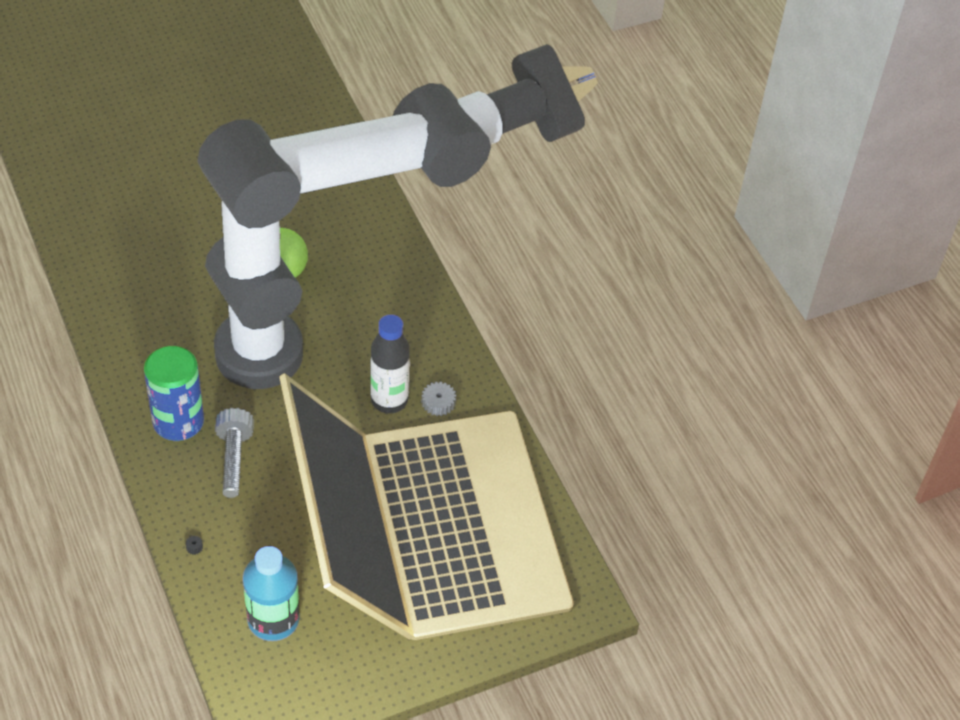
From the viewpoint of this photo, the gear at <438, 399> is 235cm away.
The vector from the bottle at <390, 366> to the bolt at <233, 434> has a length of 22cm.
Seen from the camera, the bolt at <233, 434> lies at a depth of 228cm.
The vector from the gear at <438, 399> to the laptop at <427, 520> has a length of 19cm.
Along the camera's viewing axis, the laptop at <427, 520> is 224cm out.
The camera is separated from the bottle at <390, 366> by 227cm.
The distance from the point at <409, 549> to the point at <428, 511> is 6cm.
